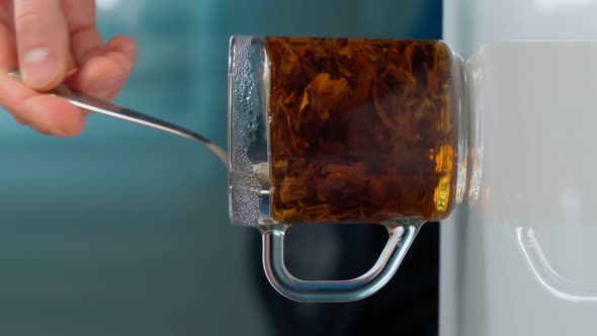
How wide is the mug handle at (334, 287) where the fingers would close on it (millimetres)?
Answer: 38
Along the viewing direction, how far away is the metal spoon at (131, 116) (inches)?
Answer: 15.3
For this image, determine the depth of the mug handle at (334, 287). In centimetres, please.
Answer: 37.8
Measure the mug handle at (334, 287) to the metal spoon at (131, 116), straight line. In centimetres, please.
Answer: 11.2
